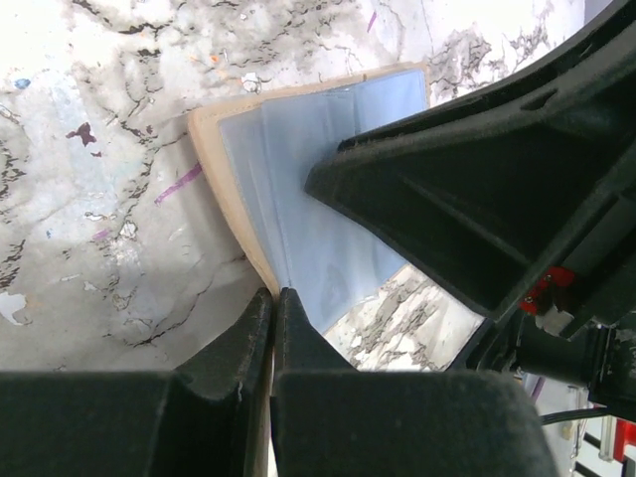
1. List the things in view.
Black gripper fingers, a flat pale blue item with a tan edge, and some dark robot hardware and a cable at the right.
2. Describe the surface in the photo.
A worn, stained whitish surface with dark specks
3. I need the actual distance from the spot at pixel (x=110, y=189) to the point seen at (x=302, y=224), not the on-screen one. Report lengths in mm. Just the number.
72
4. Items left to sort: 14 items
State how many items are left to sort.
14 items
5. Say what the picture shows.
A close-up from a gripper's camera shows black fingers at a flat pale blue item with a tan edge, on a worn, speckled surface.
6. Depth reading at the point seen at (x=302, y=224) (mm)? Just the number.
167
